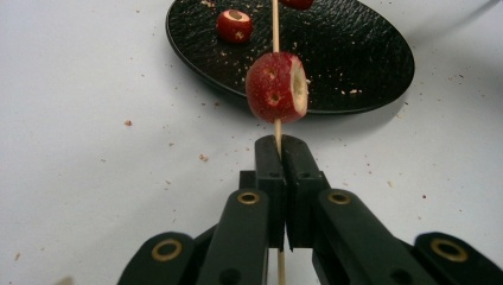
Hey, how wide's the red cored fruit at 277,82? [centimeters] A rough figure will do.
about 2 centimeters
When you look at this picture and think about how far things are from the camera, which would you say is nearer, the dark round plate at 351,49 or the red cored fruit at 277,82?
the red cored fruit
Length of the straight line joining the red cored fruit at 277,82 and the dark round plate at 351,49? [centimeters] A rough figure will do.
about 18 centimeters
